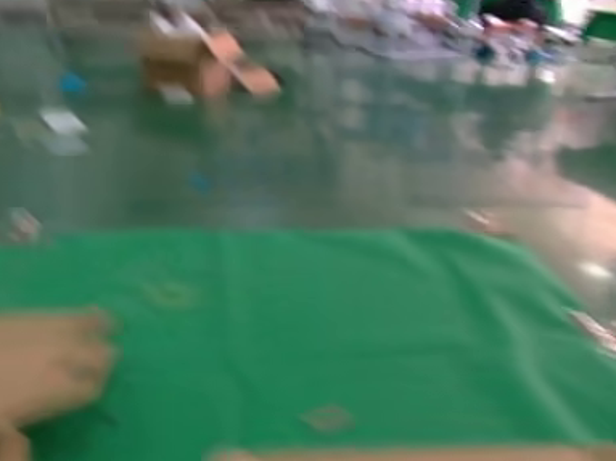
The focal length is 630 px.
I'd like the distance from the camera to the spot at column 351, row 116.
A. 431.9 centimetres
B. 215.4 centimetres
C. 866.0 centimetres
A. 431.9 centimetres

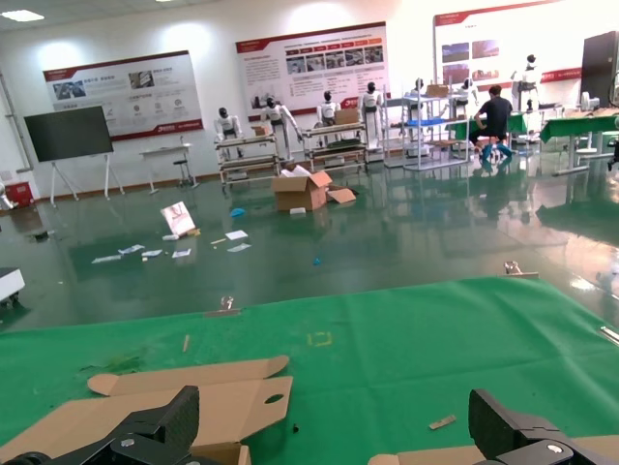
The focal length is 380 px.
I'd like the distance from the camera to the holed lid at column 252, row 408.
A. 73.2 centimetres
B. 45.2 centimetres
B. 45.2 centimetres

